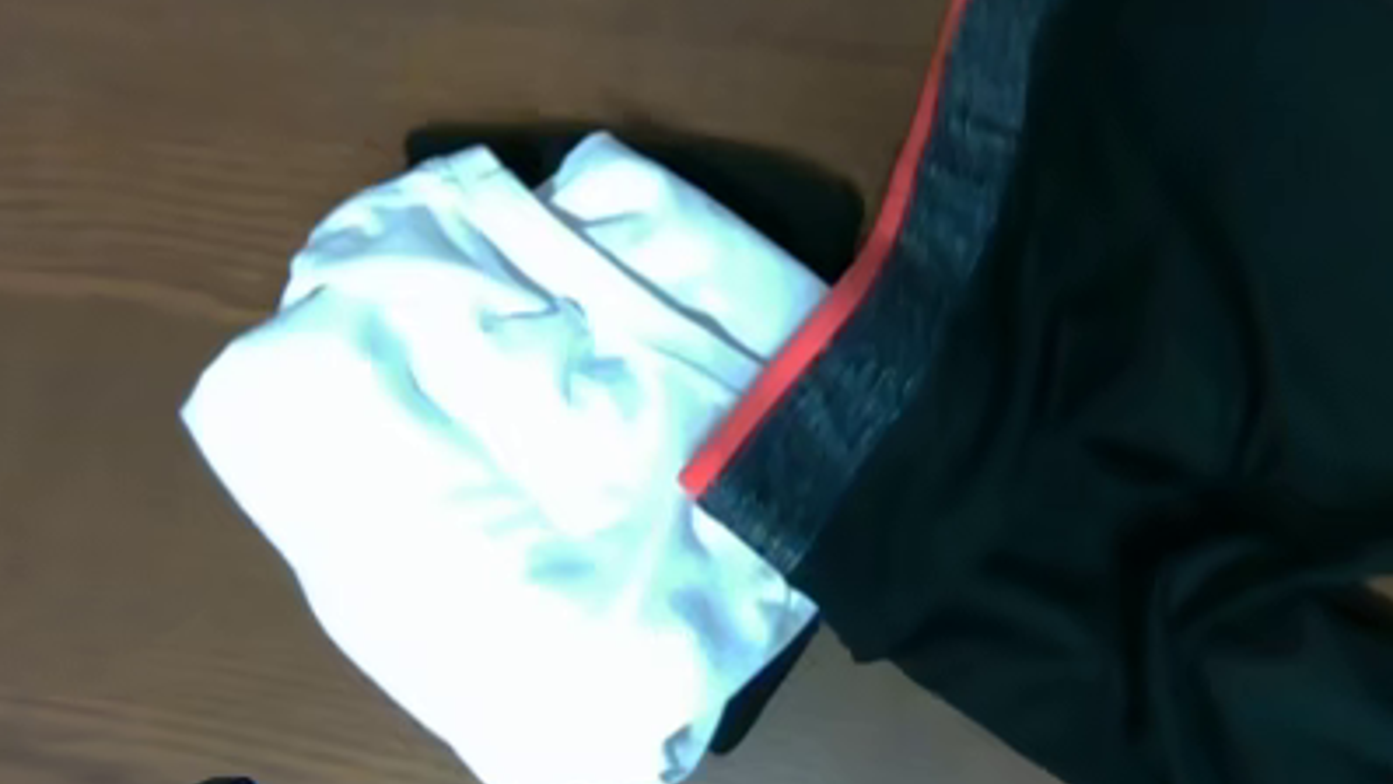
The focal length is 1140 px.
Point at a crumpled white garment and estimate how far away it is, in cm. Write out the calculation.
Location: (523, 558)
Edge pixels: (295, 252), (792, 640)
Size in pixels = √((792 − 295)² + (640 − 252)²) = 631 px
Actual size ≈ 21.3 cm
Depth = focal length × actual size ÷ size in pixels = 1140 × 21.3 ÷ 631 = 38.5 cm
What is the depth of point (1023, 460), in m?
0.447
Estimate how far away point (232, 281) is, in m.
0.478
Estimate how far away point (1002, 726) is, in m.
0.433
